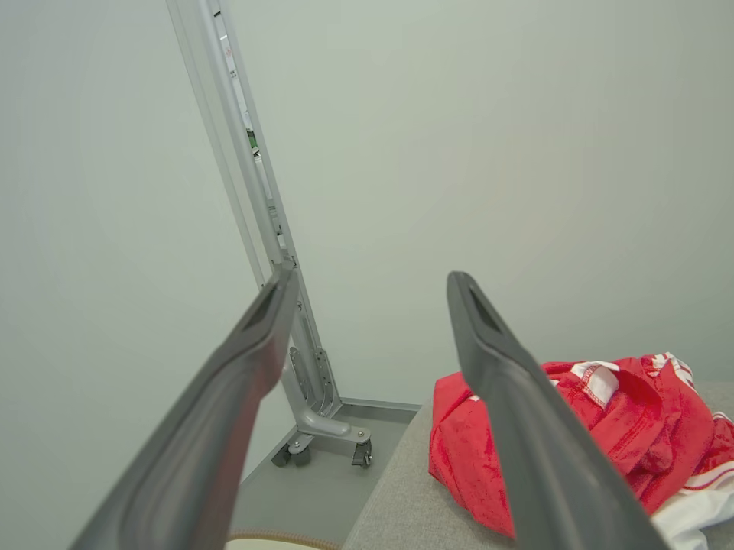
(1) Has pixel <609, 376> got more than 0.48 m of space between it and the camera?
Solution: Nope
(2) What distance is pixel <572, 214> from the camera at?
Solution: 0.68 m
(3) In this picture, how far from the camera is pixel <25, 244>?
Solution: 0.55 m
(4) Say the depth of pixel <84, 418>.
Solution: 0.61 m
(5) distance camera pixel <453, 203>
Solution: 0.76 m
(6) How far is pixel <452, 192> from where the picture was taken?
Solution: 0.76 m
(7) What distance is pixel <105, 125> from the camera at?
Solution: 0.64 m
